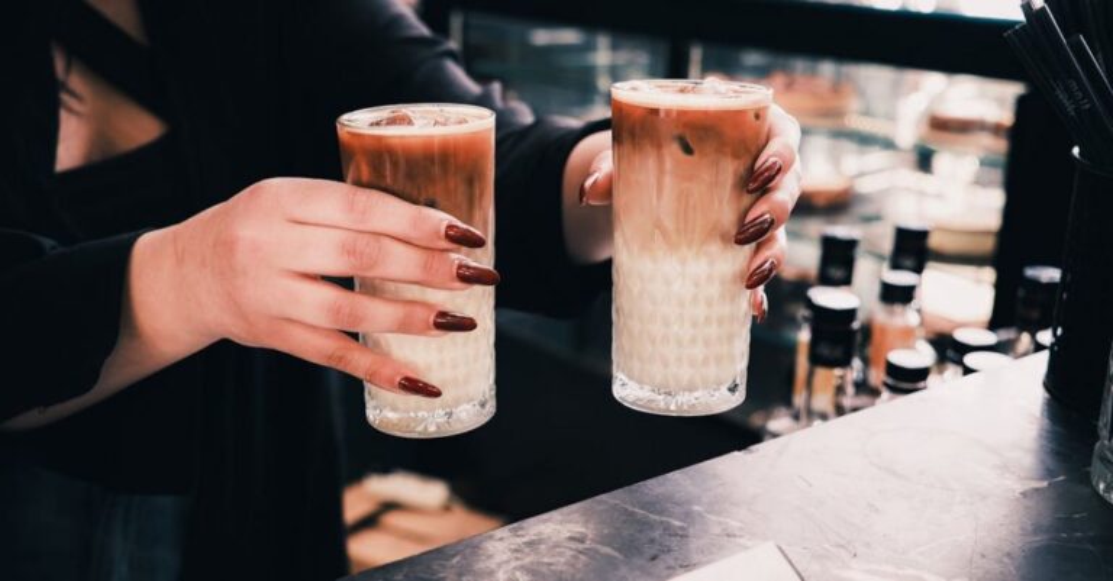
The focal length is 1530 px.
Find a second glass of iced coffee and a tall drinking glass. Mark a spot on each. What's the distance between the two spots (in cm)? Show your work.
Second glass of iced coffee: pixel (681, 242), depth ~ 68.6 cm
Tall drinking glass: pixel (461, 191), depth ~ 66.8 cm
Offset in the image plane ~ 10.0 cm
Depth offset = 68.6 - 66.8 = 1.8 cm
Distance = sqrt(offset in the image plane**2 + depth offset**2) = sqrt(10.0**2 + 1.8**2) = 10.2 cm
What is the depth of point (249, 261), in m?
0.649
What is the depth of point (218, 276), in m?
0.667
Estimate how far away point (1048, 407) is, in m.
0.760
